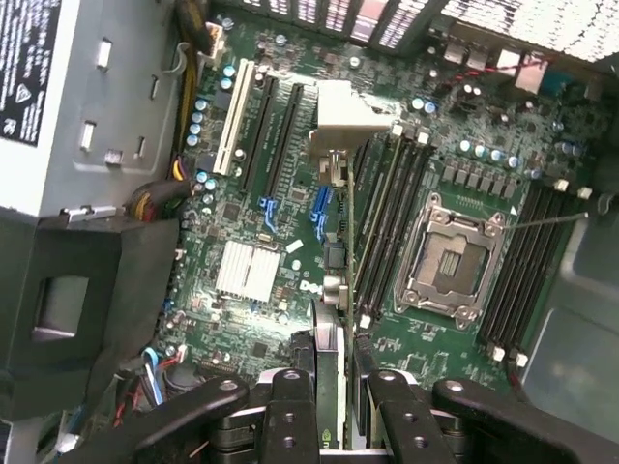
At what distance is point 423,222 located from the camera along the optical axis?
307mm

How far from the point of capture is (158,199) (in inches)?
9.28

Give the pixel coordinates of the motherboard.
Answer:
(243,338)

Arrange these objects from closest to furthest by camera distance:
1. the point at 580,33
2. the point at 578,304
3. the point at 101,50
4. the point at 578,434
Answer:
the point at 578,434
the point at 101,50
the point at 580,33
the point at 578,304

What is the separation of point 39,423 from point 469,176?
32.8 centimetres

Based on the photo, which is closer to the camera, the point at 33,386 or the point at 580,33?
the point at 33,386

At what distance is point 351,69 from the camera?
293 mm

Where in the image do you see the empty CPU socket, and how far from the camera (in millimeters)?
(450, 255), 311 millimeters

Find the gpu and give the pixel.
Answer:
(331, 291)

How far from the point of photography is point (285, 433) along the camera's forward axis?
0.258 ft

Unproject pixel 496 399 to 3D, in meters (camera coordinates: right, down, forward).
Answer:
(0.049, 0.042, 0.097)

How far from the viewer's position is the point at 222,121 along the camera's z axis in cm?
29.5

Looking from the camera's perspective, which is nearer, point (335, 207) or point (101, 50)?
point (101, 50)

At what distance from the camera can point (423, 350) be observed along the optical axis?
32.4 cm

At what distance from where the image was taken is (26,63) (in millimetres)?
152

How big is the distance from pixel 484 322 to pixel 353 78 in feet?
0.742

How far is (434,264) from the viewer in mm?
311

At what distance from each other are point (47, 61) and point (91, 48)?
20mm

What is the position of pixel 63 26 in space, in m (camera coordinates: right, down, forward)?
(-0.098, -0.085, 0.151)

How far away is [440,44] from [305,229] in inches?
6.80
